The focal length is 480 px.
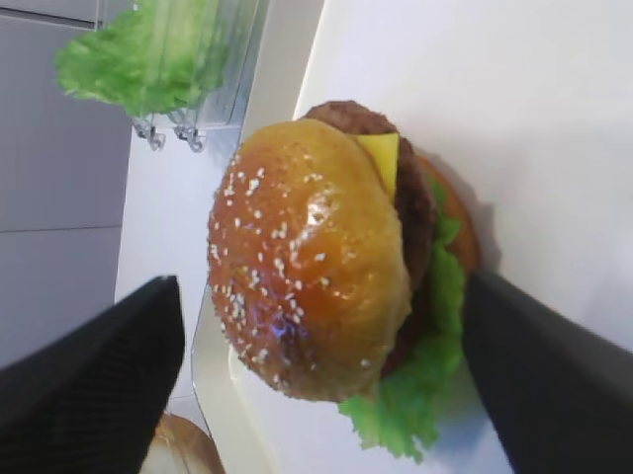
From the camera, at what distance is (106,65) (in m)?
0.286

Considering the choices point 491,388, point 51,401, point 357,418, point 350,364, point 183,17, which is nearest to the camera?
point 51,401

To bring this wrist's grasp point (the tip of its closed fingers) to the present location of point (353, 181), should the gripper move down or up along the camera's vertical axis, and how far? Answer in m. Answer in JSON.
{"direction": "up", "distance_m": 0.037}

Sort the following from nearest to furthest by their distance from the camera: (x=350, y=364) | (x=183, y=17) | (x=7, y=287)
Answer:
(x=350, y=364), (x=183, y=17), (x=7, y=287)

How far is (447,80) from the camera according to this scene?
0.176 metres

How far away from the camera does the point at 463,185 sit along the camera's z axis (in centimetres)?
17.2

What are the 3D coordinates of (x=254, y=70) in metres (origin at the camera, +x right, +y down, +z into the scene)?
(-0.033, -0.075, 0.252)

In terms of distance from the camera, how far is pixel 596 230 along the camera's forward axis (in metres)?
0.135

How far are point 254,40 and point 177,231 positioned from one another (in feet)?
0.771

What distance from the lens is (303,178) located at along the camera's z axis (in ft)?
0.434

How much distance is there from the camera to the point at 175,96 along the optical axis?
260 mm

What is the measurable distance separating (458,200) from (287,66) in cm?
12.8

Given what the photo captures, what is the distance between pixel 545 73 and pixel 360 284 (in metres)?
0.085

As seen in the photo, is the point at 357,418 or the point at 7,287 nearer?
the point at 357,418

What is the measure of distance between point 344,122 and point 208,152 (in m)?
0.239

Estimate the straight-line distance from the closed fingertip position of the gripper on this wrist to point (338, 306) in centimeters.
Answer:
0.7

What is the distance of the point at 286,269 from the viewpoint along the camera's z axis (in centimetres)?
13.0

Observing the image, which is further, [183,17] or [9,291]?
[9,291]

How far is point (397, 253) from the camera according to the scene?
0.418ft

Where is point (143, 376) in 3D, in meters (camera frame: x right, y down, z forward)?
(-0.035, 0.033, 0.099)

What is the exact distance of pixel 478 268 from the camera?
0.523ft

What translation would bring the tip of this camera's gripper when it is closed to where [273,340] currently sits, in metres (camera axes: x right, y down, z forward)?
(-0.013, 0.008, 0.016)

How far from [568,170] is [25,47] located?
808 millimetres

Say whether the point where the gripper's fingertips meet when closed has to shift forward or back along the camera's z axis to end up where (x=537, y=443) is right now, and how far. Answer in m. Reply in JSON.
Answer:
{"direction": "back", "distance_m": 0.034}

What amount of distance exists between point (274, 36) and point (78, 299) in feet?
3.220

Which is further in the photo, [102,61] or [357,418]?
[102,61]

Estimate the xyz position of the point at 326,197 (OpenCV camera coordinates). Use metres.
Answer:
(0.002, -0.005, 0.128)
